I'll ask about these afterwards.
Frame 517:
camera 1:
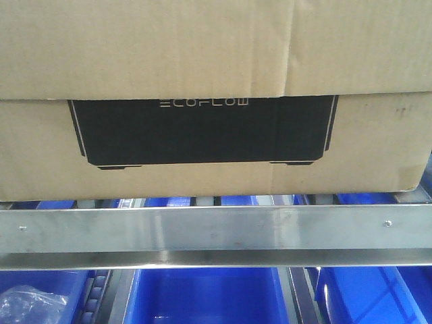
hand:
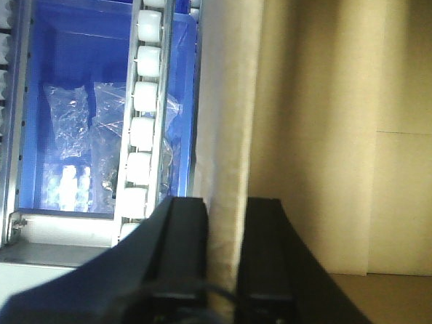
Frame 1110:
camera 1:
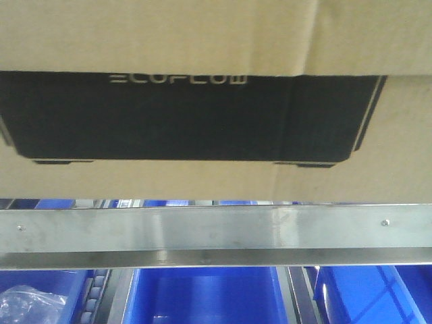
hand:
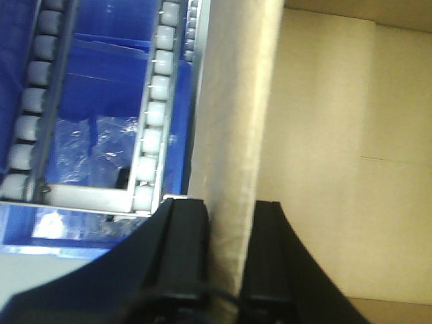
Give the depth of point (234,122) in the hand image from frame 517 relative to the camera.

3.3 inches

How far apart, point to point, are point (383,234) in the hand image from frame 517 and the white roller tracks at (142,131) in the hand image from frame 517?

9.8 inches

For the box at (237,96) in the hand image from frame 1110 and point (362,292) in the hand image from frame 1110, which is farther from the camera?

point (362,292) in the hand image from frame 1110

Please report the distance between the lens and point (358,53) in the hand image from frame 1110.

13.5 inches

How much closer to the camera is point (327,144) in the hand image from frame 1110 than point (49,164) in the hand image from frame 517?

19.8 inches

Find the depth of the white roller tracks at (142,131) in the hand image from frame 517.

14.3 inches

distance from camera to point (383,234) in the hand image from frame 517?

13.2 inches

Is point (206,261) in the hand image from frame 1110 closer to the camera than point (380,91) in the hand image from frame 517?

yes

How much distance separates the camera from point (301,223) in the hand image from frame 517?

12.9 inches

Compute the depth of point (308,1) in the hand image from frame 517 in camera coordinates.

12.6 inches

